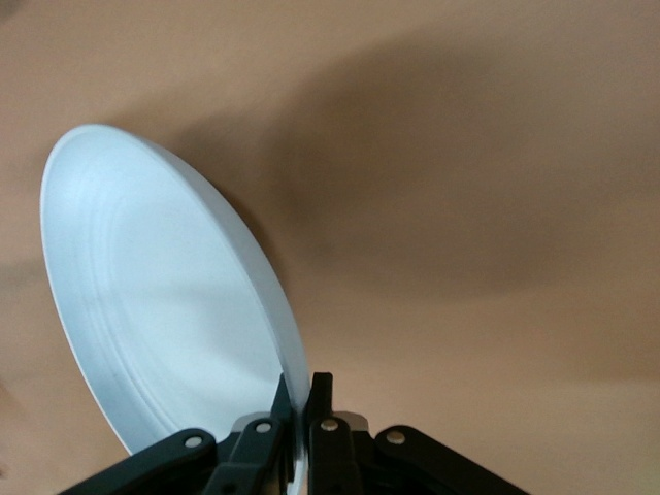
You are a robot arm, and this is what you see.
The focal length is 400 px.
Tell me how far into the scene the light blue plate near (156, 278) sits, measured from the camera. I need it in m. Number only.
0.223

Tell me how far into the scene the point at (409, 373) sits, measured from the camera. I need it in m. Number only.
0.363

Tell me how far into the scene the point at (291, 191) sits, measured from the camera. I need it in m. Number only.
0.315

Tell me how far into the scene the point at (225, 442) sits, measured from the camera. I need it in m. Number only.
0.117

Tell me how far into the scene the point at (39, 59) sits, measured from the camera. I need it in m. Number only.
0.334

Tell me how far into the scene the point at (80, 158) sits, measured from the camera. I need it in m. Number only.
0.191

